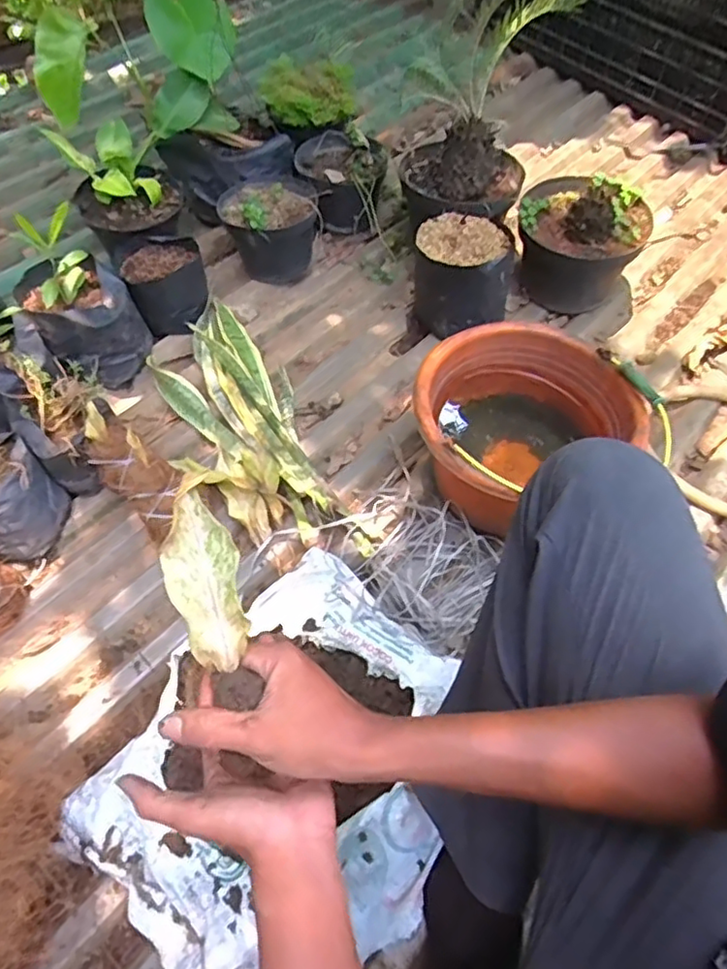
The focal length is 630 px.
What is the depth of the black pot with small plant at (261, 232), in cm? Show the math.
Edge pixels: (269, 180), (269, 285)
Real size ≈ 19.2 cm
Size in the image = 285 - 180 = 105 px
Distance = focal length × real size / size in the image = 630 × 19.2 / 105 = 115.2 cm
